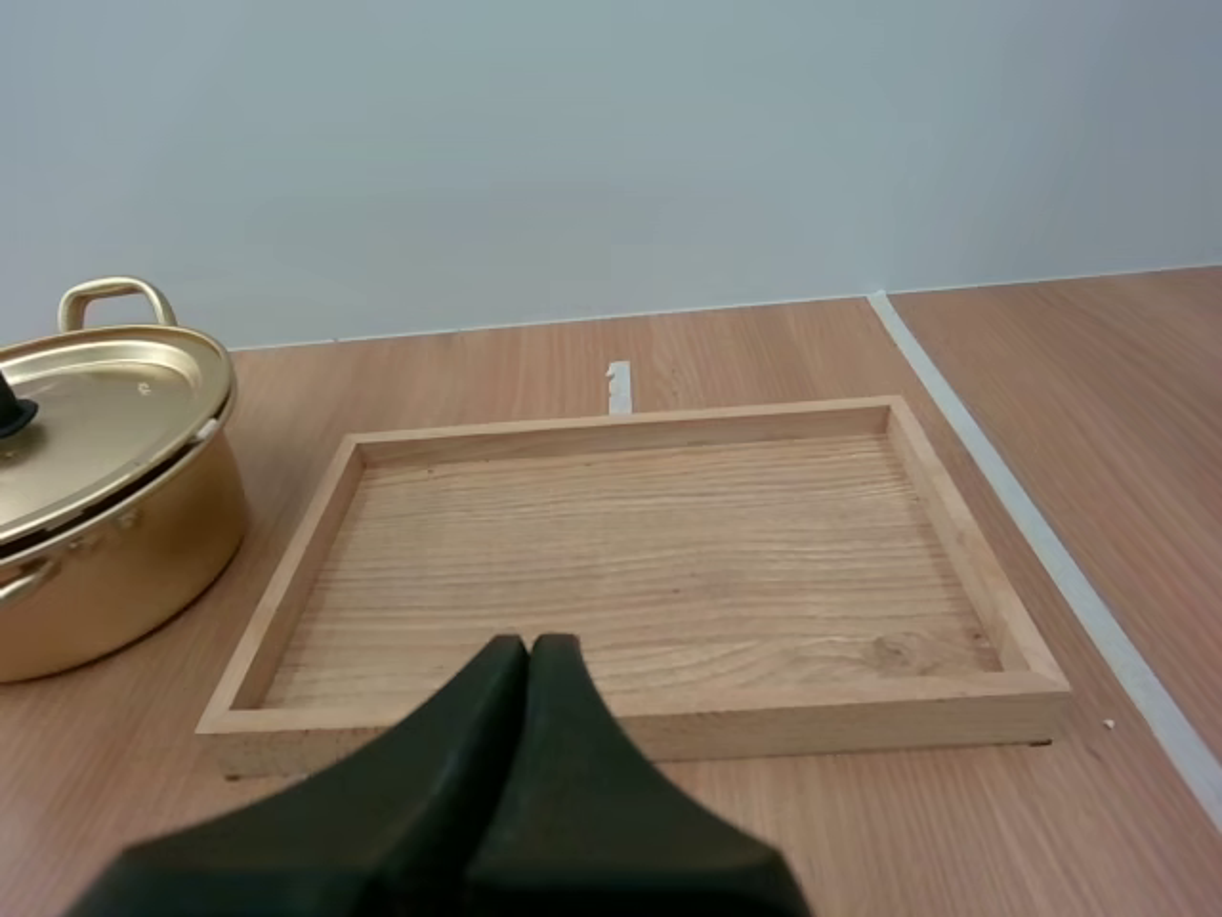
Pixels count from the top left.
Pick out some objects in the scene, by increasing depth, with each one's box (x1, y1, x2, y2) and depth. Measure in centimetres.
- gold pot with lid: [0, 277, 244, 682]; 25.2 cm
- wooden tray: [199, 397, 1069, 776]; 27.7 cm

